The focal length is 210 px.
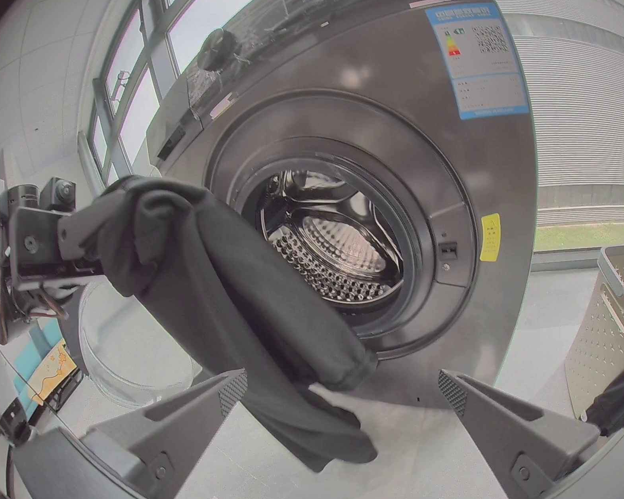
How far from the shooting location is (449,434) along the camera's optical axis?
30.2 centimetres

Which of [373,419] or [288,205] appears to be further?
[288,205]

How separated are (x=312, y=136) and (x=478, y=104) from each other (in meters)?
0.171

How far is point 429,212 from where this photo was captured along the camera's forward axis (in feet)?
0.660

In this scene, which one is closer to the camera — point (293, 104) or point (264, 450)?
point (293, 104)

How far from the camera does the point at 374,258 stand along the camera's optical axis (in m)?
0.603

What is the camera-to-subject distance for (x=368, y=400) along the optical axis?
0.481 m

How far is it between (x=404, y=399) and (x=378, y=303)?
0.944ft

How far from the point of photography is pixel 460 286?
0.703 ft

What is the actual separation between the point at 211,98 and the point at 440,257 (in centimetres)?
36.7

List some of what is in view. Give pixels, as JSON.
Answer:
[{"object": "garment", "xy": [219, 282]}]

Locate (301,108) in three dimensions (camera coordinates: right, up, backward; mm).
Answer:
(-15, 157, -208)

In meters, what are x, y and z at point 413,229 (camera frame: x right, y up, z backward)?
(0.114, 0.024, -0.216)

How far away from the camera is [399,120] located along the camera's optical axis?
168 mm

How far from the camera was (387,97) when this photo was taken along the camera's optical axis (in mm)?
161

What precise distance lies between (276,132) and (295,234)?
1.431 ft

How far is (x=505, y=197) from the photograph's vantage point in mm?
145

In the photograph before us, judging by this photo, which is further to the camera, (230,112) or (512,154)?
(230,112)
